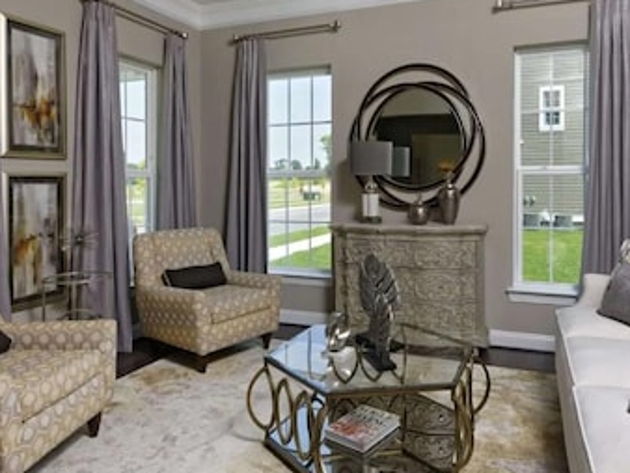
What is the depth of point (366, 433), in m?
2.283
